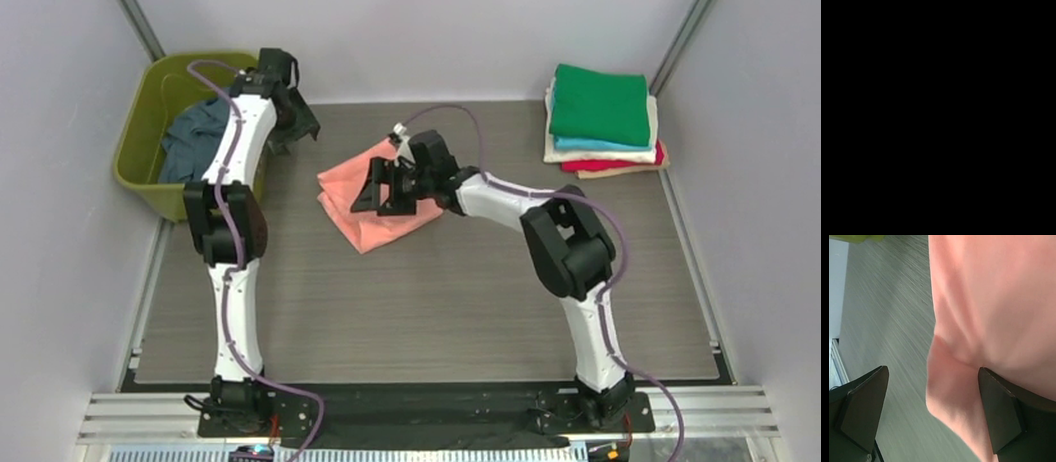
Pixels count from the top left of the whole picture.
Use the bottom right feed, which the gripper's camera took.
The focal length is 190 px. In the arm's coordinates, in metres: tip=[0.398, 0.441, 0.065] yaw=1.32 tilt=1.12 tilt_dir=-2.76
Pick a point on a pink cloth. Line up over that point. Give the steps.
Pink cloth: pixel (1006, 297)
Spot straight below the gripper: (958, 366)
Gap right in the image ≈ 0.042 m
Gap up in the image ≈ 0.057 m
Image right, in the arm's axes = (cos(yaw), sin(yaw)) = (cos(1.32), sin(1.32)) = (0.248, 0.969)
Image up, in the arm's axes = (-sin(yaw), cos(yaw)) = (-0.969, 0.248)
Move = gap right × image right + gap up × image up = 0.042 × (0.248, 0.969) + 0.057 × (-0.969, 0.248) = (-0.045, 0.055) m
Target = tip + move = (0.398, 0.441) + (-0.045, 0.055) = (0.353, 0.496) m
Distance to move = √((-0.045)² + 0.055²) = 0.071 m
Lined up before moving (within 0.02 m)? 0.071 ≥ 0.02, so no
